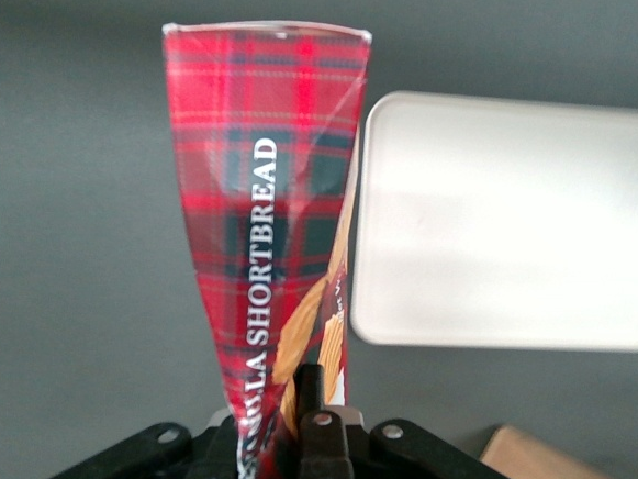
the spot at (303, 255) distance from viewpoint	9.1 cm
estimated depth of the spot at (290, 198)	8.7 cm
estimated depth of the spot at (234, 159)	8.5 cm
